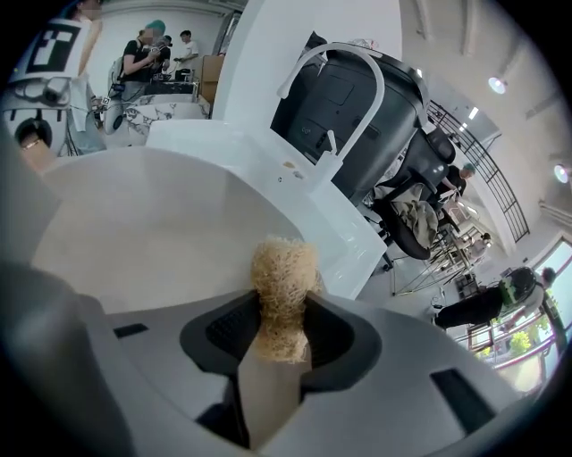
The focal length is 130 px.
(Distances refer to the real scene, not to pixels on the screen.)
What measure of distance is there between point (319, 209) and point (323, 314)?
0.967 feet

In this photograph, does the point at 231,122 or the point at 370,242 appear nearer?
the point at 370,242

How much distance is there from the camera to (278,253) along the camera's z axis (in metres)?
0.096

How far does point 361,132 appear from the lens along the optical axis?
23.1 centimetres

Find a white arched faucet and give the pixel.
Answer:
(379, 92)

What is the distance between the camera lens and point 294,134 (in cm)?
69.1

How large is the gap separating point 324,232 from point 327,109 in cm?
62.3

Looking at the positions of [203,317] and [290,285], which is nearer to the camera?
[203,317]

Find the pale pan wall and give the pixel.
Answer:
[133,231]

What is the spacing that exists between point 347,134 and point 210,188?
0.619 m

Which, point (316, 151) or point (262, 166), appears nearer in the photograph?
point (262, 166)

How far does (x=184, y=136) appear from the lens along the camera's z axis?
0.354m

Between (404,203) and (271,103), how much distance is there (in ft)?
3.294

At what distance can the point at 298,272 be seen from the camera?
91mm

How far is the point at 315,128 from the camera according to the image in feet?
1.939

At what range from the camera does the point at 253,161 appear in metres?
0.440

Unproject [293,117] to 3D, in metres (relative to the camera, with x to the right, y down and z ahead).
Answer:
(0.058, -0.620, 0.657)

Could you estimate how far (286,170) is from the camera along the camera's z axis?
0.410m

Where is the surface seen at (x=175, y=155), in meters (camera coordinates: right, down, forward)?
(-0.132, -0.085, 0.128)

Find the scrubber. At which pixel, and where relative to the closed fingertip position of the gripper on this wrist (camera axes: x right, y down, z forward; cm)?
[284,286], offset (0.8, -1.1, -2.0)
